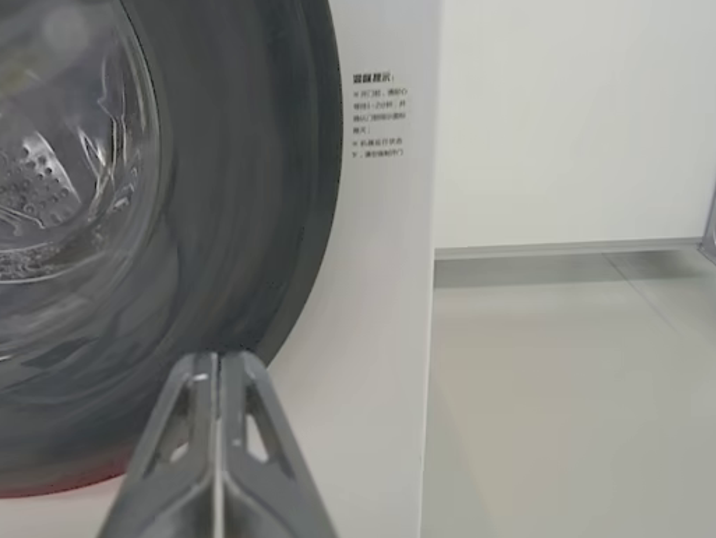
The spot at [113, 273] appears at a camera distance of 421 mm.
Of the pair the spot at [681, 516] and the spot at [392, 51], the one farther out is the spot at [681, 516].
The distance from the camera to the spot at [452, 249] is 1098 mm.
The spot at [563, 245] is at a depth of 1124 mm.
